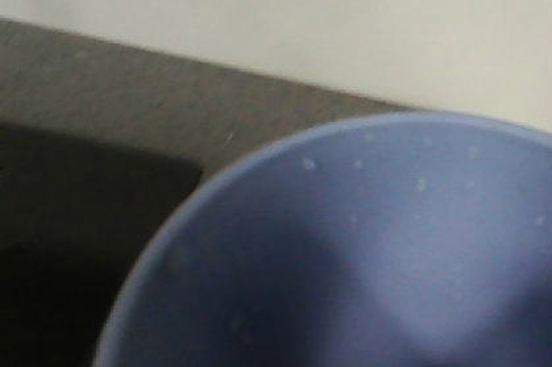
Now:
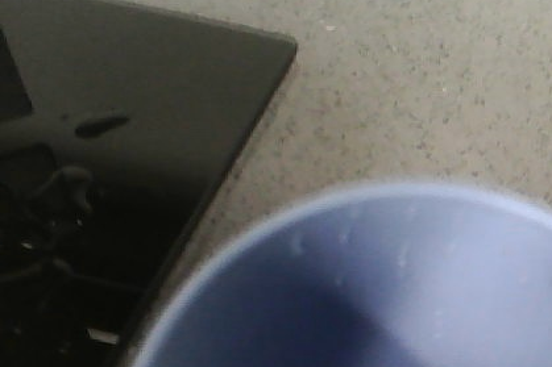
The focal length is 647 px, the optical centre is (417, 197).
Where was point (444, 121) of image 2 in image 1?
hidden
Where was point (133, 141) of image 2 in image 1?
[33, 272]
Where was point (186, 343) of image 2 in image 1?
on the gripper
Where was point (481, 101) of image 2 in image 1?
hidden
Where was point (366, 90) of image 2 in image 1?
hidden
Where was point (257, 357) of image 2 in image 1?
on the gripper
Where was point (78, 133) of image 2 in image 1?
out of view
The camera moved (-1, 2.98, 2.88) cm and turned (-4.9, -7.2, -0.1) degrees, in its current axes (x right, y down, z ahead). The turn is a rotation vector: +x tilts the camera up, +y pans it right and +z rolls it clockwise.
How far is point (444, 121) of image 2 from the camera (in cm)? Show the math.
Match in image 1: hidden, so can't triangulate
Depth: about 29.9 cm
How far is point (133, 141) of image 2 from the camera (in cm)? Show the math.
Match in image 1: (33, 272)
Lens distortion: small
With the camera's turn undone = (33, 272) rotated by (4.9, 7.2, 0.1) degrees = (138, 213)
Parallax in y = 213 - 141 = 72 px
Pixels from centre = 213 - 197 = 16 px
Depth = (focal length * move down - pixels from centre * move ahead) / parallax = (647 * 2.98 - 16 * 2.88) / 72 = (1928.06 - 46.08) / 72 = 1881.98 / 72 = 26.1 cm
